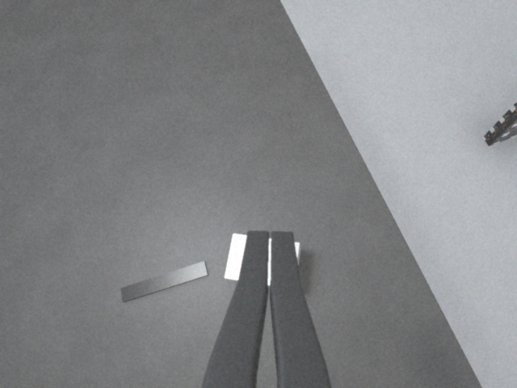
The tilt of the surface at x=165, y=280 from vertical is 90°.
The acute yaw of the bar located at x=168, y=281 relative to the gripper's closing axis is 18°.
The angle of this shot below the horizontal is 69°.
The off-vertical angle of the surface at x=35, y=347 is 90°.
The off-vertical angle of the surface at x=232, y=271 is 90°.
